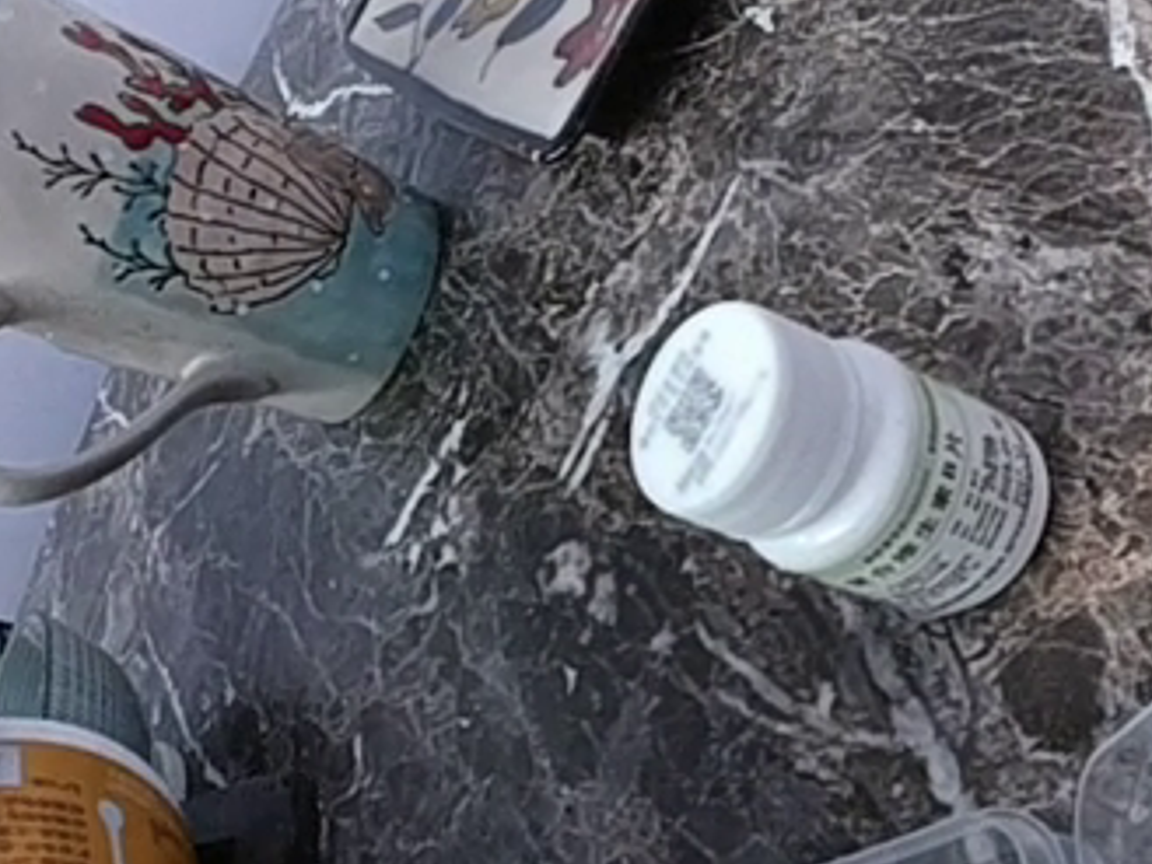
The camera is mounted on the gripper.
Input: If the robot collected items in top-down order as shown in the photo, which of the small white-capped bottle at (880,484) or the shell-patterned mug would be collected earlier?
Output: The shell-patterned mug.
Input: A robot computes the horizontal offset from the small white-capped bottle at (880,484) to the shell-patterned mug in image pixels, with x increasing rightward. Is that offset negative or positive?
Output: Negative.
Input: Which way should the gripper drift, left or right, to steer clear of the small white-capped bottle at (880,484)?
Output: Left.
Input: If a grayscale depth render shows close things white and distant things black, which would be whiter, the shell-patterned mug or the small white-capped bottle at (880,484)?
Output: The small white-capped bottle.
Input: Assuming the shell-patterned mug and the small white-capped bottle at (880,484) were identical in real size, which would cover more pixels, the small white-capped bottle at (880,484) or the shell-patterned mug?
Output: The small white-capped bottle.
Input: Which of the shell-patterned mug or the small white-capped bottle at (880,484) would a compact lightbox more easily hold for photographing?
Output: The small white-capped bottle.
